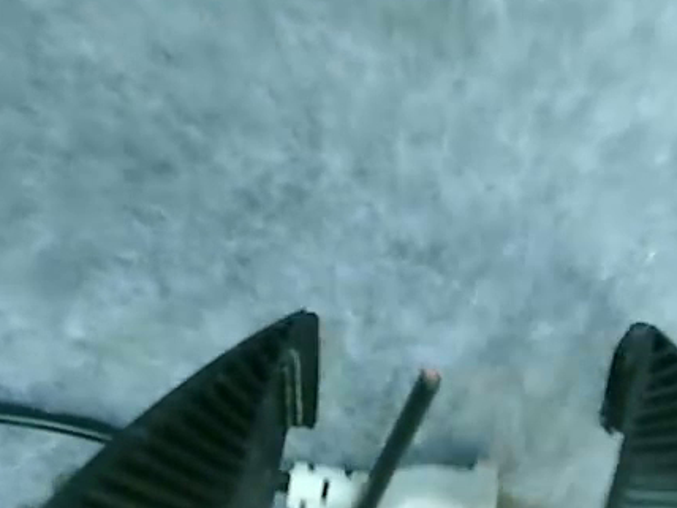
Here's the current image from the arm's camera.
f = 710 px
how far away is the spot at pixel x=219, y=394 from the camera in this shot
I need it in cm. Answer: ~10.5 cm
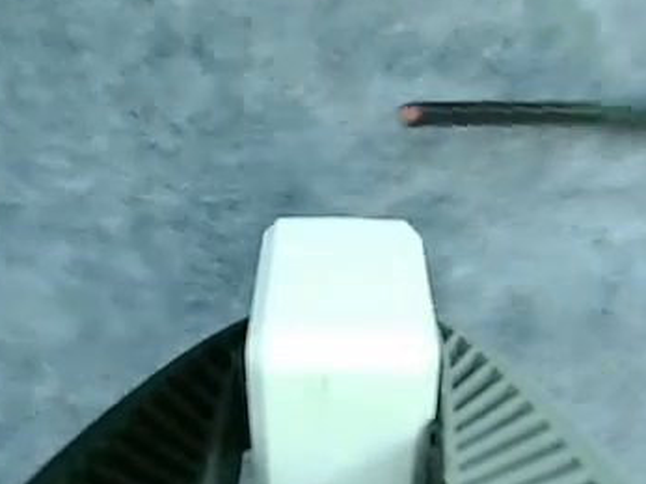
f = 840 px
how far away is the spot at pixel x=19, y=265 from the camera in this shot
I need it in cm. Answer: ~13.8 cm
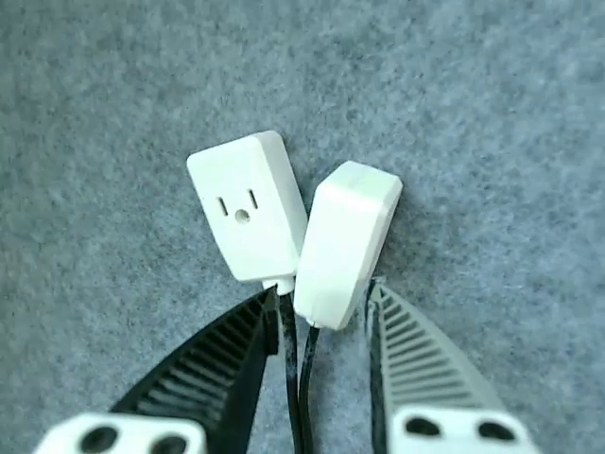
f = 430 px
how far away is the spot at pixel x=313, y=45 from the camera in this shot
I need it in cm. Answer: ~13.6 cm
